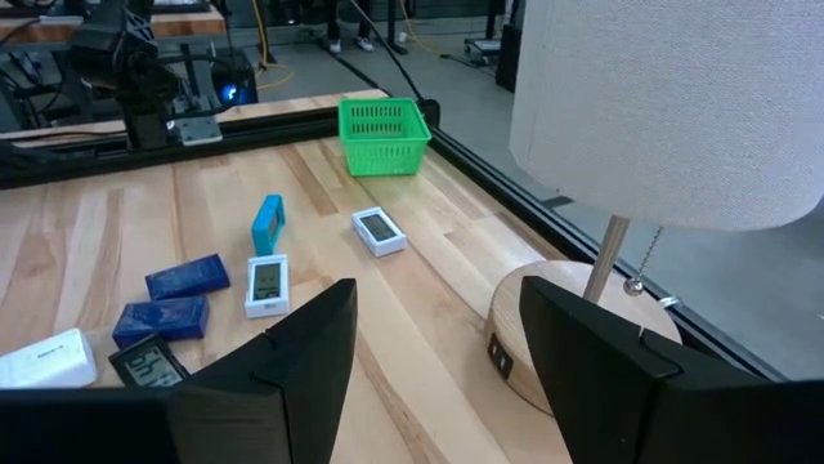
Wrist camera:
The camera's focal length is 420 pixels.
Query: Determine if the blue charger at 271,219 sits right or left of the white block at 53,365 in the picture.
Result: Right
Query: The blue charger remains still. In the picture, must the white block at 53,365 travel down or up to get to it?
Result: Up
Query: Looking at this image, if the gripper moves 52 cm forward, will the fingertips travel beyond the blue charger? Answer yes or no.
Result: Yes
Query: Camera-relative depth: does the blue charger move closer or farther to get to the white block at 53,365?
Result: Closer
